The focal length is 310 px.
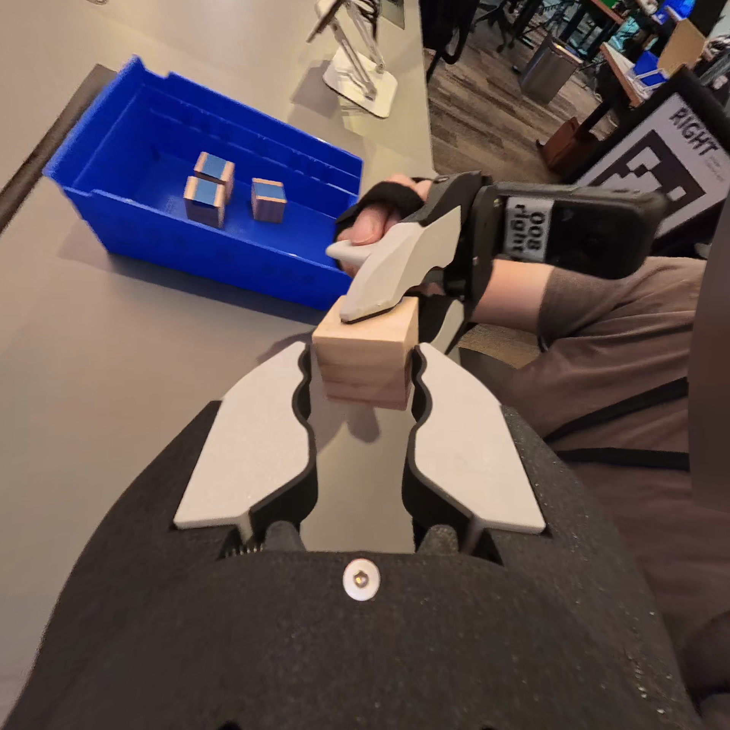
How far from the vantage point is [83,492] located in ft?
0.878

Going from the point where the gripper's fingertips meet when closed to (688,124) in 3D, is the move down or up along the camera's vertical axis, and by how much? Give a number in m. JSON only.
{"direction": "up", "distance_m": 0.401}

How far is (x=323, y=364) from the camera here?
0.131 meters

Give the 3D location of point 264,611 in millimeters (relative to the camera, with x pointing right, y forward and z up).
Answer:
(-15, 45, -37)

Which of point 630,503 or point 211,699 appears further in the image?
point 630,503

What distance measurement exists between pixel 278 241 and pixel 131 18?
531mm

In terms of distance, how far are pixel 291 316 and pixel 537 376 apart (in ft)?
1.121

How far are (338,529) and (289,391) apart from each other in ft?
0.966

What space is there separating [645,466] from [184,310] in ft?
1.695

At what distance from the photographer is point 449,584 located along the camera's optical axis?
49mm

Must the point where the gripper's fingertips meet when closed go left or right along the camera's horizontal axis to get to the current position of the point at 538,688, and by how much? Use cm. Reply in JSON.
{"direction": "right", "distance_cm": 2.3}

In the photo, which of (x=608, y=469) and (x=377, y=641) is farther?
(x=608, y=469)

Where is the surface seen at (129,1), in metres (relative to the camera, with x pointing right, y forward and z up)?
(-0.429, 0.558, 0.663)

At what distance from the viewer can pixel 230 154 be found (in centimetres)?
42.8

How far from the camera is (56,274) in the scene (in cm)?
32.3

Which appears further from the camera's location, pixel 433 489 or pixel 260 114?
pixel 260 114

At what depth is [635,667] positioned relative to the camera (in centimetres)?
4.4

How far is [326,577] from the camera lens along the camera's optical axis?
0.162 feet

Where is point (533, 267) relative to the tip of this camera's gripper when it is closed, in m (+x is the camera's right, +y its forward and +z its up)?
(0.228, 0.269, 0.124)

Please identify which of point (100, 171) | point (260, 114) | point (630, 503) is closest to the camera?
point (630, 503)

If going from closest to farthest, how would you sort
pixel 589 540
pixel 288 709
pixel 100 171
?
1. pixel 288 709
2. pixel 589 540
3. pixel 100 171

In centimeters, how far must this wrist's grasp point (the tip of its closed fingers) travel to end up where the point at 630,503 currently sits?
32.9

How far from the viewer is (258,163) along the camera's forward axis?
438mm

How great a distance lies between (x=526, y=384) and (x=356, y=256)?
0.365m

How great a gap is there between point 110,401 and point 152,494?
12.23 inches

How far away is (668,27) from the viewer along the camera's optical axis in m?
3.639

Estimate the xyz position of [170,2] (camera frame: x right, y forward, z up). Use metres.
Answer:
(-0.381, 0.600, 0.710)
